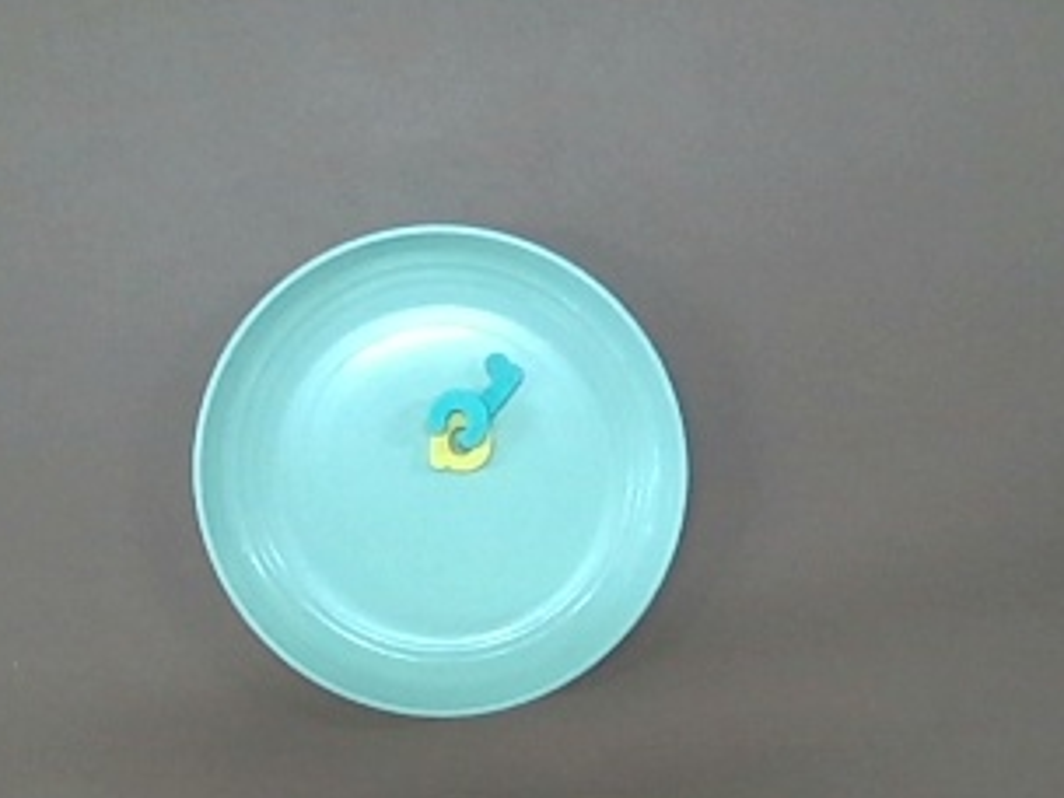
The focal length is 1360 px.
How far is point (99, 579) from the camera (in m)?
0.573
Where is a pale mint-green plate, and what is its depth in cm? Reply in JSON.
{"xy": [421, 589], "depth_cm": 56.5}
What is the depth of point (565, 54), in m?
0.544
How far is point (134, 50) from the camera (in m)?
0.543
